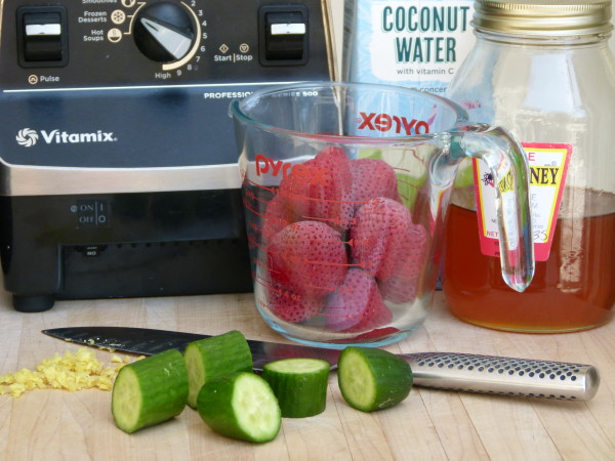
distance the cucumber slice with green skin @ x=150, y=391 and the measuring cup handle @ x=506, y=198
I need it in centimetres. 19.6 centimeters.
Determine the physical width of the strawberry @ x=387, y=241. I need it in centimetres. 3.8 centimeters.
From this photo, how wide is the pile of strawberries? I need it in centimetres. 8.0 centimeters.
